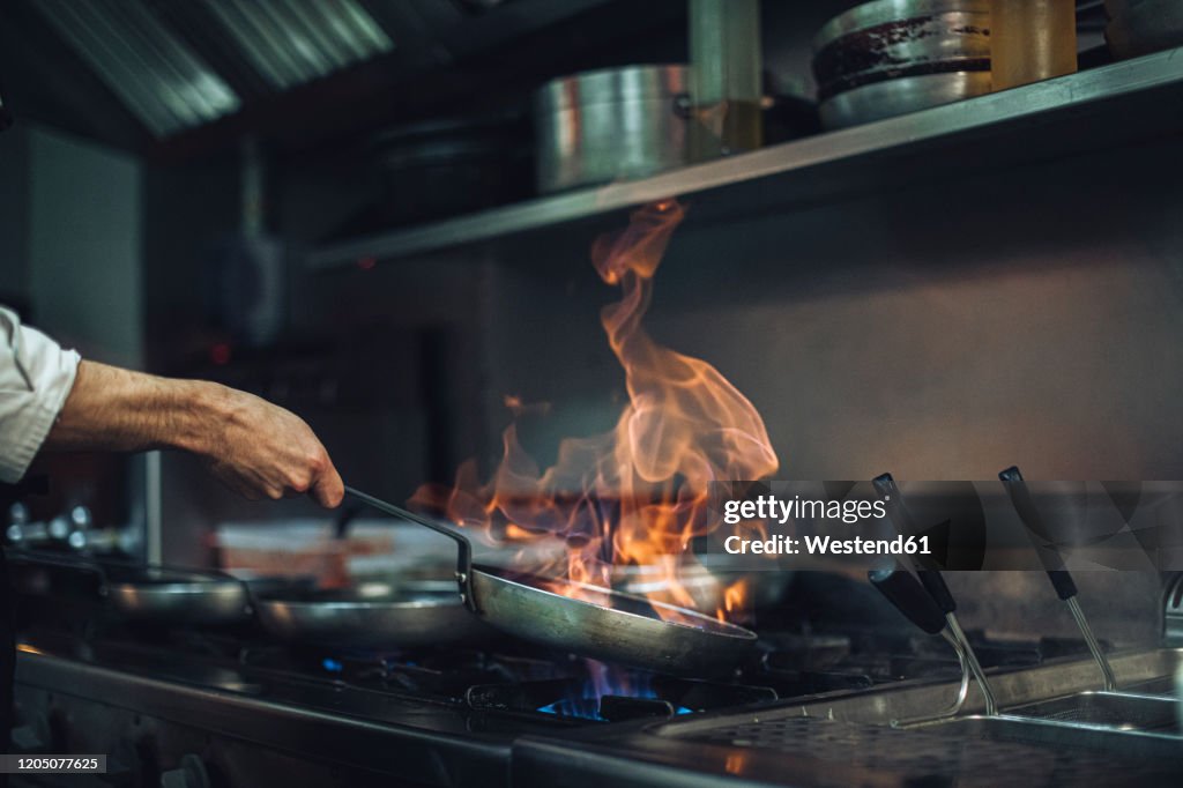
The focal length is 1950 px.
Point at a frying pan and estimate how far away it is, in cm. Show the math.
Position in the image: (587, 614)
Opposite edges: (346, 490), (736, 663)
Size in the image = √((736 − 346)² + (663 − 490)²) = 427 px
Actual size ≈ 43.2 cm
Depth = focal length × actual size ÷ size in the image = 1950 × 43.2 ÷ 427 = 197.3 cm
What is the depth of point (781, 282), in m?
2.761
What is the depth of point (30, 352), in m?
1.868
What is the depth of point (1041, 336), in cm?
241.8
